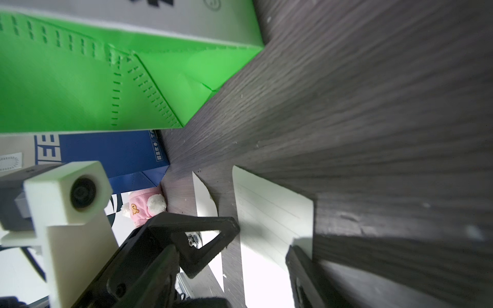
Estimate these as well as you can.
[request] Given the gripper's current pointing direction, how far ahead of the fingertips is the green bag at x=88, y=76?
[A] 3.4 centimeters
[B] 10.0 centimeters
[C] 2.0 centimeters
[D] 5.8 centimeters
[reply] [A] 3.4 centimeters
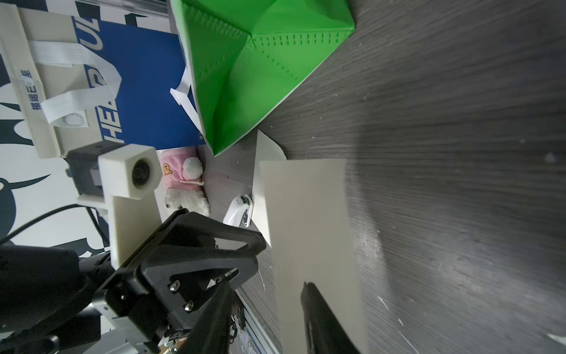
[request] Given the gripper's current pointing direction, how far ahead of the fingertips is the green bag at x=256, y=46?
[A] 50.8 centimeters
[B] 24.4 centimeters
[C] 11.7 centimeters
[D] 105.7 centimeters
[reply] [C] 11.7 centimeters
